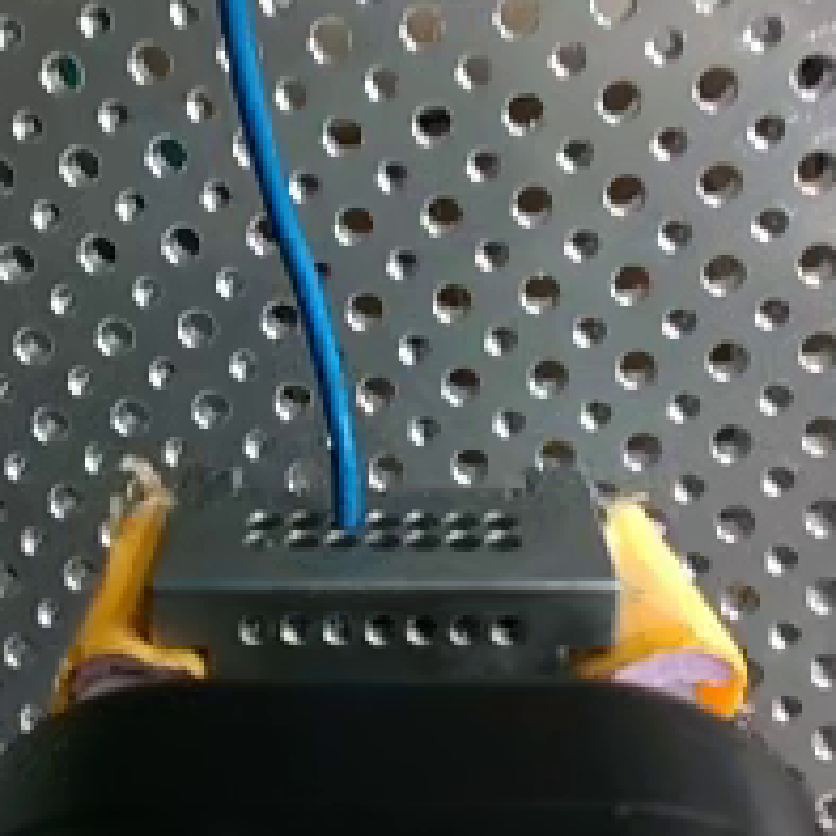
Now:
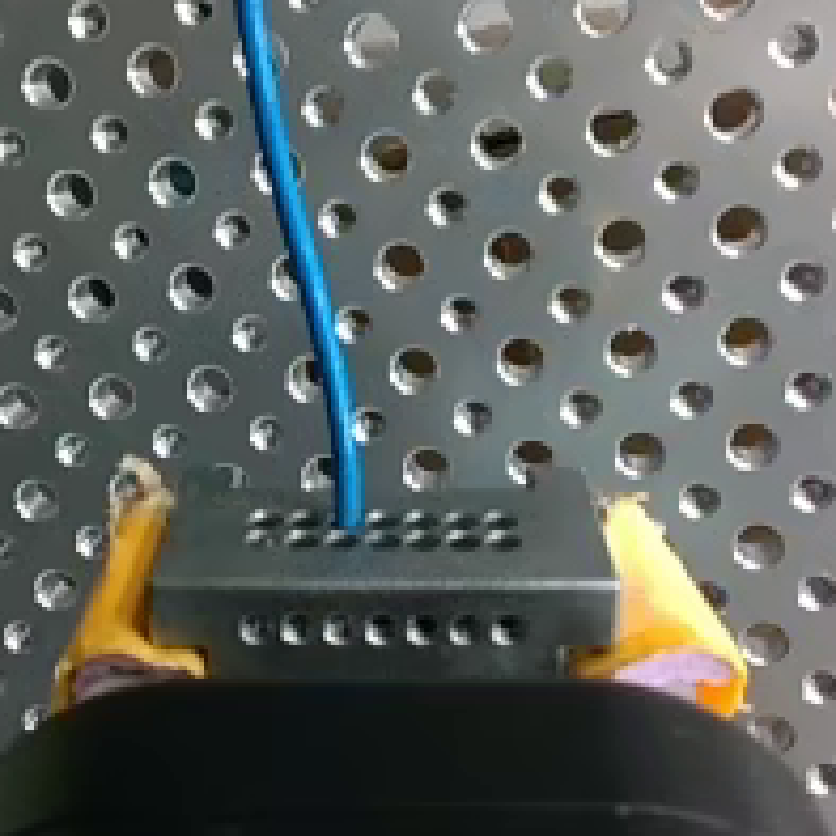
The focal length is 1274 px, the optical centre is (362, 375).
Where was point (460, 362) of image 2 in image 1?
[405, 304]
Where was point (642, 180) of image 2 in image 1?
[551, 153]
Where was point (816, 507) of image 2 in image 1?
[694, 420]
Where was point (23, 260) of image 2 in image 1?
[39, 222]
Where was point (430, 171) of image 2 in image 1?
[380, 147]
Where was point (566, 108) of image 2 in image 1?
[489, 95]
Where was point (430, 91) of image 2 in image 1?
[379, 80]
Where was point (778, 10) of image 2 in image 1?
[657, 17]
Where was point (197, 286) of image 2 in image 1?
[186, 243]
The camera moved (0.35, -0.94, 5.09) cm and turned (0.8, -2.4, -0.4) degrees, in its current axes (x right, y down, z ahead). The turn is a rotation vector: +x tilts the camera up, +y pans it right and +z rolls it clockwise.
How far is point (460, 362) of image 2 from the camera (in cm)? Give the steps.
In image 1: (405, 304)
Lens distortion: small
With the camera's turn undone = (405, 304) rotated by (-0.8, 2.4, 0.4) degrees = (459, 322)
Parallax in y = 322 - 362 = -40 px
Pixels from centre = 322 - 375 = -53 px
Depth = (focal length * move down - pixels from centre * move ahead) / parallax = (1274 * (-0.94) - (-53) * 5.09) / (-40) = (-1197.56 - (-269.77)) / (-40) = -927.79 / (-40) = 23.2 cm
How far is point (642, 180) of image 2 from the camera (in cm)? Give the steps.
In image 1: (551, 153)
Lens distortion: small
With the camera's turn undone = (551, 153) rotated by (-0.8, 2.4, 0.4) degrees = (607, 171)
Parallax in x = 607 - 642 = -35 px
Pixels from centre = 607 - 362 = 245 px
Depth = (focal length * move right - pixels from centre * move ahead) / parallax = (1274 * 0.35 - 245 * 5.09) / (-35) = (445.9 - 1247.05) / (-35) = -801.15 / (-35) = 22.9 cm
